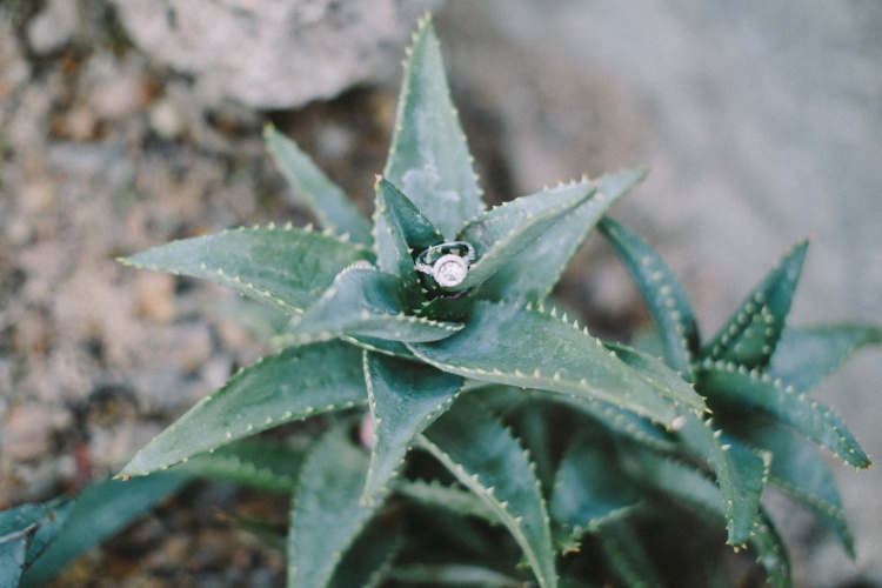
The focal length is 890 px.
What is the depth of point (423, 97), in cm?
32.9
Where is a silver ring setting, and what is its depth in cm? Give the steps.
Position in the image: (447, 262)
Opposite edges: (415, 268), (474, 256)
Apparent size = √((474 - 415)² + (268 - 256)²) = 60 px
Real size ≈ 1.9 cm
Distance from the camera = focal length · real size / apparent size = 890 · 1.9 / 60 = 28.2 cm
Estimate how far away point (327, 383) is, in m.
0.316
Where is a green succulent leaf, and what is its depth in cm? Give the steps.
Position in the image: (552, 354)
Opposite edges: (411, 345), (702, 403)
Apparent size = √((702 - 411)² + (403 - 345)²) = 297 px
Real size ≈ 9.4 cm
Distance from the camera = focal length · real size / apparent size = 890 · 9.4 / 297 = 28.2 cm
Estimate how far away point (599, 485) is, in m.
0.363
